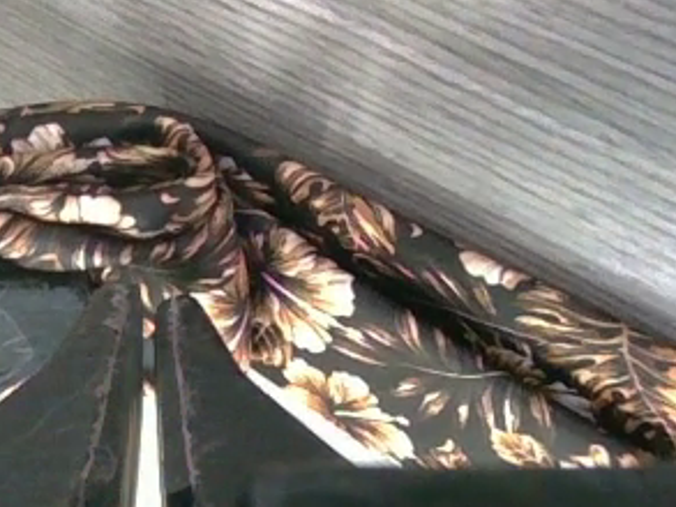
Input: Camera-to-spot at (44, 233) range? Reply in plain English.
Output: Looks like 14.1cm.
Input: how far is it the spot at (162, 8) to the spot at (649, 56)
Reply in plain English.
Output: About 7.2cm apart.
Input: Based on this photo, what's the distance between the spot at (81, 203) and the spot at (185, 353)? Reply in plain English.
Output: The distance is about 3.7cm.
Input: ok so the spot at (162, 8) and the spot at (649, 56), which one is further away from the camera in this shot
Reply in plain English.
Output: The spot at (162, 8) lies farther out.
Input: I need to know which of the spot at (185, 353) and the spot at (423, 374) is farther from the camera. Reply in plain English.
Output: The spot at (423, 374), I'd say.
